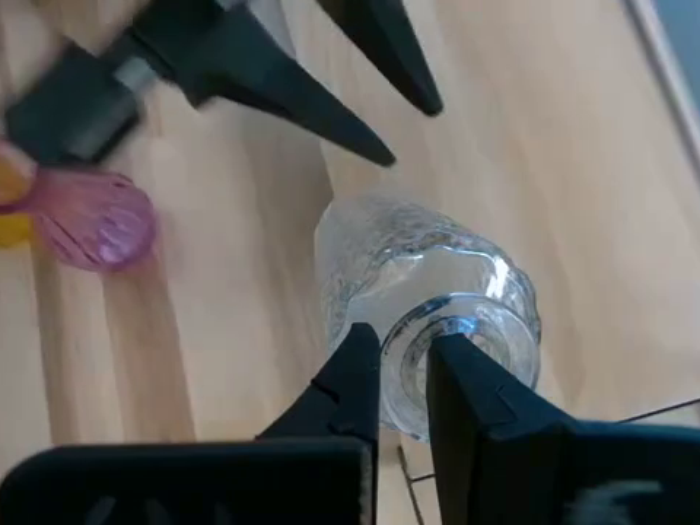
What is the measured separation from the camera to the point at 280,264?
1.002 ft

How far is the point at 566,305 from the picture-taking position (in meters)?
0.25

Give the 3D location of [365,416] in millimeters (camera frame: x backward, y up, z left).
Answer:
(-65, -21, -2)

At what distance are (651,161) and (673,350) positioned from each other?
0.343ft

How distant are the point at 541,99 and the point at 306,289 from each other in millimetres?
180

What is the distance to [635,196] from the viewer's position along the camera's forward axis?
0.26 m

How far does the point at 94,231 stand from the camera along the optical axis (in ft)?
0.83

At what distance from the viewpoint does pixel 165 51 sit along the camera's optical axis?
0.465ft

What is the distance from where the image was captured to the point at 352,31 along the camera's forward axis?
17.2 cm

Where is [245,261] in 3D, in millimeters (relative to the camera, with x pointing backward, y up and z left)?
(-307, 0, 68)

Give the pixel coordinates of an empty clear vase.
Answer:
[423,299]

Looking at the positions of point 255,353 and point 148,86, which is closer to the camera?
point 148,86

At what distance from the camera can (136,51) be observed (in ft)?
0.46

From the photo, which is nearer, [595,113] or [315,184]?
[595,113]

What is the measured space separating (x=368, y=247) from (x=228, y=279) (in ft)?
0.63

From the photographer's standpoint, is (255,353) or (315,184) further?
(315,184)

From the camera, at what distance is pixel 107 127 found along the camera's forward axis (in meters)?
0.14

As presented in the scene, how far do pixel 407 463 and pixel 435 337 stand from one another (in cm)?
16.7
